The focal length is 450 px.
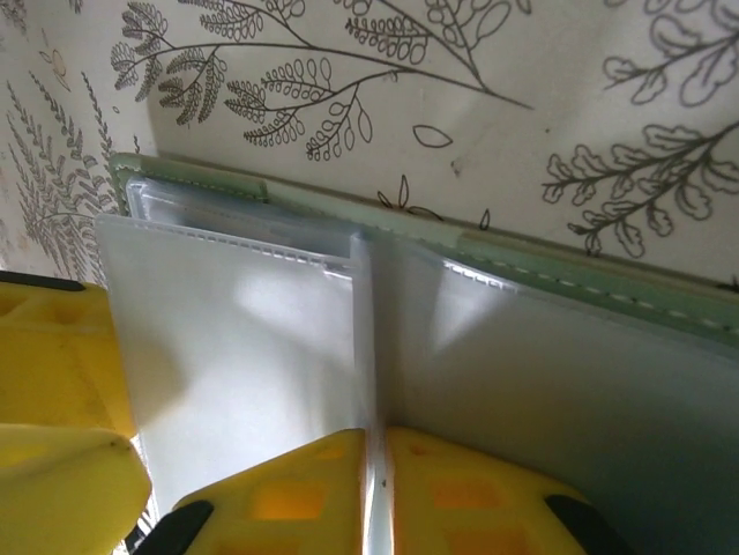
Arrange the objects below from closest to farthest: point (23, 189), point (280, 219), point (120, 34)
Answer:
point (280, 219) < point (120, 34) < point (23, 189)

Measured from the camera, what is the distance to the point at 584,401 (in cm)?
6.4

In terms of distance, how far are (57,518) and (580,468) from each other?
2.98 inches

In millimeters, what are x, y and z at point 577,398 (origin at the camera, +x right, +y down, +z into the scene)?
(30, 17, 65)

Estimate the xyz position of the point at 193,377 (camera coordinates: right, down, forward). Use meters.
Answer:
(-0.042, 0.023, 0.105)

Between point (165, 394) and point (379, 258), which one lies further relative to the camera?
point (165, 394)

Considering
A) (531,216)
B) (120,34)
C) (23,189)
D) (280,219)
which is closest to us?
(531,216)

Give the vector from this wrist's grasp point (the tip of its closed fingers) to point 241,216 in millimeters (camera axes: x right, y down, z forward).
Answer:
(-29, -48, 1)

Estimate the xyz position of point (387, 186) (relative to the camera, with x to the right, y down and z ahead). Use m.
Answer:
(0.002, -0.015, 0.074)

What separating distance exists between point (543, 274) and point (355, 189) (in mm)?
35

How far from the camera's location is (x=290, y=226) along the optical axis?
0.086 metres

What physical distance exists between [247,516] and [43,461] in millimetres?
29

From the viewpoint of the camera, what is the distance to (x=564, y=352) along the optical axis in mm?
64

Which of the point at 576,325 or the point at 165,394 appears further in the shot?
the point at 165,394

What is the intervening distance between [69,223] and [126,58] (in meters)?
0.101

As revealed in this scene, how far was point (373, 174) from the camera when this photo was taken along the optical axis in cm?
7.5

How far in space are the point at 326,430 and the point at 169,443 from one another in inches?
1.99

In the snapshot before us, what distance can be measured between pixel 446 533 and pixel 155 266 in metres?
0.074

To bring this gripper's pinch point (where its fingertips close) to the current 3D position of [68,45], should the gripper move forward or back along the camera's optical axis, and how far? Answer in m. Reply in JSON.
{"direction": "forward", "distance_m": 0.035}

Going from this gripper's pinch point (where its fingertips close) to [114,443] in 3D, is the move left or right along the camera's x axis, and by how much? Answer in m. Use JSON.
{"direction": "left", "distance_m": 0.041}

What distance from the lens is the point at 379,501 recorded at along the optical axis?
98 millimetres

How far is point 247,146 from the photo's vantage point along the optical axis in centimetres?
9.3

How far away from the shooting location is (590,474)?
0.221 feet

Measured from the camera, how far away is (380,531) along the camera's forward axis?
102 mm

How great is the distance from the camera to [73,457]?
64mm

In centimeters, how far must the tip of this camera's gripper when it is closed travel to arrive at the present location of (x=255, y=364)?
3.1

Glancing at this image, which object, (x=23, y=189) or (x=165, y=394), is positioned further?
(x=23, y=189)
